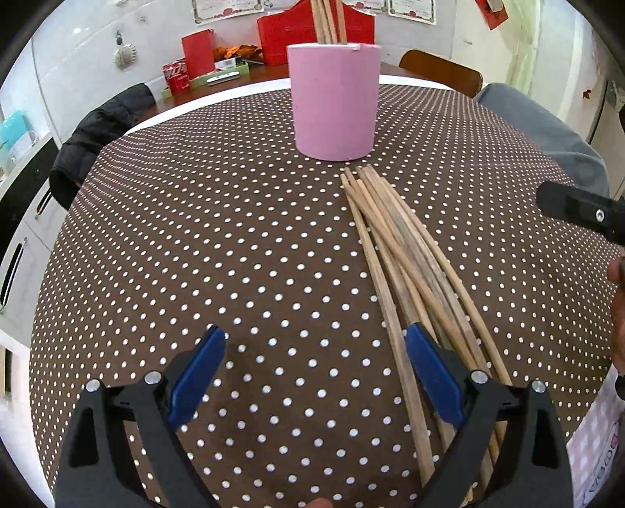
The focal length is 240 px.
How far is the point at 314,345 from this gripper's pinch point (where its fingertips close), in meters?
0.015

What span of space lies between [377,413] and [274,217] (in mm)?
141

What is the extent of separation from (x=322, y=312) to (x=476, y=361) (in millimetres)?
92

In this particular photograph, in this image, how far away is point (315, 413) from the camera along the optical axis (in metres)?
0.098

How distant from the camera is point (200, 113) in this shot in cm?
32.9

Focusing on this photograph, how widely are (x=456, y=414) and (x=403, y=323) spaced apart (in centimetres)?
6.9

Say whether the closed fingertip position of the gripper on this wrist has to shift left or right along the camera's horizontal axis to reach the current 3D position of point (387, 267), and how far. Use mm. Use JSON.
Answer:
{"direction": "right", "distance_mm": 44}

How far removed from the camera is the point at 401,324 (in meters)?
0.123

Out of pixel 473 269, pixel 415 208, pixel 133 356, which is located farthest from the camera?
pixel 415 208

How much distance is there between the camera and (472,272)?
0.138 metres

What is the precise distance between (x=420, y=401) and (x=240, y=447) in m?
0.091

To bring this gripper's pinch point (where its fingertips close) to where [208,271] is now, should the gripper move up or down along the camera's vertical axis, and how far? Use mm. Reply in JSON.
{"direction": "up", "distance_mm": 28}

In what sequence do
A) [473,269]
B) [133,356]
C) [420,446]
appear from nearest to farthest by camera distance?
[420,446], [133,356], [473,269]

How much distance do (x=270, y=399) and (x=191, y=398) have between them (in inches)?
1.72

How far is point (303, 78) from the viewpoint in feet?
0.497

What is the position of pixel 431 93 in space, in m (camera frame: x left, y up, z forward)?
(-0.250, 0.358, 0.376)

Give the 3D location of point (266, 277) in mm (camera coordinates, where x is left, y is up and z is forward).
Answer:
(28, -10, 142)

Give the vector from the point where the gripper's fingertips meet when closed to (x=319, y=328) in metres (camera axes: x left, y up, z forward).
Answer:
(-0.003, 0.000, -0.007)

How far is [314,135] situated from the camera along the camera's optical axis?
192 millimetres

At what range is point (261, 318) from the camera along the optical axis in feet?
0.419

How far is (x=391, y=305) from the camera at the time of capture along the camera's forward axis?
12.5cm

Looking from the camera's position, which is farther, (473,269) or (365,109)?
(365,109)

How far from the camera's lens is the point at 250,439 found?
90mm

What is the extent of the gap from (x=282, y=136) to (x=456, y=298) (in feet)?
0.770

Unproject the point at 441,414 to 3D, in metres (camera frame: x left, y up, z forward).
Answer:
(-0.046, -0.055, 0.065)

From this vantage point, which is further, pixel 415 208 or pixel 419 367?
pixel 415 208

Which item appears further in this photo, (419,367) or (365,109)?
(365,109)
